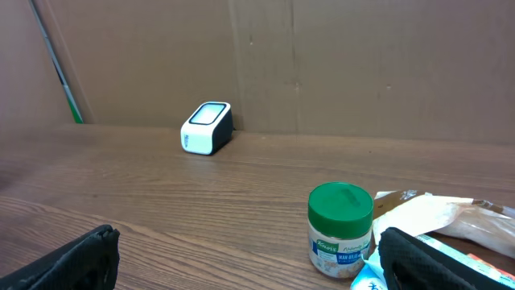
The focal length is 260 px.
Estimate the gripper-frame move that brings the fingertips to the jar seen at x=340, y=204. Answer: 8.6 cm right, 9.5 cm down, 14.5 cm forward
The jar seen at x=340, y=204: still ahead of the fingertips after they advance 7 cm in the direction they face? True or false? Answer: true
